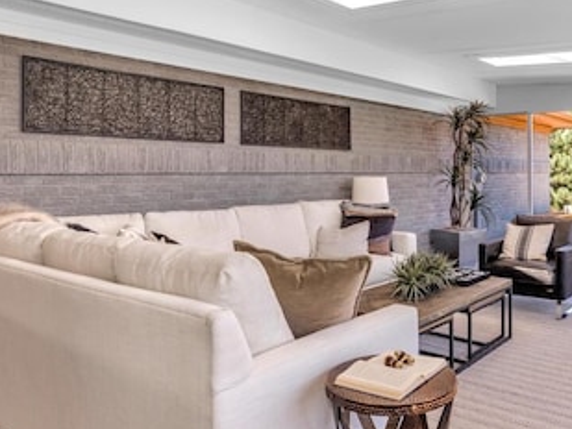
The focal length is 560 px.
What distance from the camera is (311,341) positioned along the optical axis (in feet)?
6.88

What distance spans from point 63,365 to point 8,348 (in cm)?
55

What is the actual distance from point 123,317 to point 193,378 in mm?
390

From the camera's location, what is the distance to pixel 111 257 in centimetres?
233

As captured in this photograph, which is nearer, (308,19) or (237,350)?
(237,350)

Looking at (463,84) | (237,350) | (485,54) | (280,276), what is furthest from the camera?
(463,84)

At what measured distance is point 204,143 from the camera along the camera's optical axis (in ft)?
15.2

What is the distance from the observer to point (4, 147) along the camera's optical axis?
367cm

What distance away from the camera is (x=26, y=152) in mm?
3753

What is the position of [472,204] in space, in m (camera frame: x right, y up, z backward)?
(2.37, 0.12, -6.82)

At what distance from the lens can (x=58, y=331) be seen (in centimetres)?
238

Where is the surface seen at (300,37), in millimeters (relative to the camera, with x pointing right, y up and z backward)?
(139, 1482, -4663)

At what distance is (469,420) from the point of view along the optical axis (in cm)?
293

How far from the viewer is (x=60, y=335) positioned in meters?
2.37

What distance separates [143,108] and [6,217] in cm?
135

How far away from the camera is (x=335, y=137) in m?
5.70

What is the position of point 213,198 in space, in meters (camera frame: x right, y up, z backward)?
(-0.54, 0.14, -4.73)

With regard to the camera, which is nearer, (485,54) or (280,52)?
(280,52)

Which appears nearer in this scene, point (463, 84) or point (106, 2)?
point (106, 2)

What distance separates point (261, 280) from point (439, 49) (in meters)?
4.12

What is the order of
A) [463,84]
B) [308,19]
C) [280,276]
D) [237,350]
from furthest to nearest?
[463,84], [308,19], [280,276], [237,350]

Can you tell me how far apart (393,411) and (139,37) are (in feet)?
11.0

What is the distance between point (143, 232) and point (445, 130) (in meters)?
4.57
